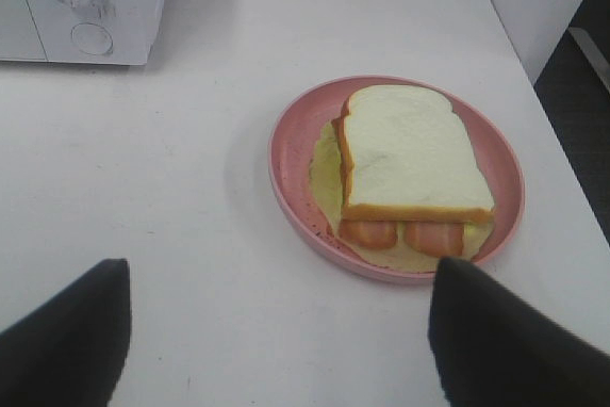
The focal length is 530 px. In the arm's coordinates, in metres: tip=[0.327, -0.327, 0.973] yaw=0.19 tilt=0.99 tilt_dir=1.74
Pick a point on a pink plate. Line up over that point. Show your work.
Pink plate: pixel (294, 191)
Going straight down, the gripper lands: below the image
Gap right in the image ≈ 0.026 m
Gap up in the image ≈ 0.185 m
Image right, in the arm's axes = (cos(yaw), sin(yaw)) = (cos(0.19), sin(0.19)) = (0.982, 0.189)
Image up, in the arm's axes = (-sin(yaw), cos(yaw)) = (-0.189, 0.982)
Move = gap right * image right + gap up * image up = 0.026 * (0.982, 0.189) + 0.185 * (-0.189, 0.982) = (-0.009, 0.187) m
Goal = tip + move = (0.327, -0.327) + (-0.009, 0.187) = (0.318, -0.140) m
Length of the move = sqrt((-0.009)^2 + 0.187^2) = 0.187 m
Lined up to begin with (within 0.02 m)? 0.187 >= 0.02, so no
